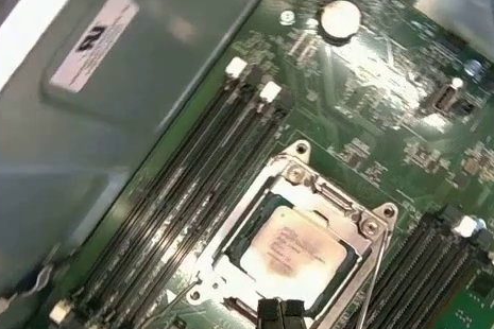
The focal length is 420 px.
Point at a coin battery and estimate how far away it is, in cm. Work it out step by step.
Pixel: (341, 18)
Edges: (322, 37), (355, 4)
Size in pixels = √((355 - 322)² + (37 - 4)²) = 47 px
True size ≈ 2.3 cm
Depth = focal length · true size / size in pixels = 420 · 2.3 / 47 = 20.6 cm
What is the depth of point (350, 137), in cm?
22.0
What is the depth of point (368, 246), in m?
0.21
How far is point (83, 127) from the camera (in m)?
0.14
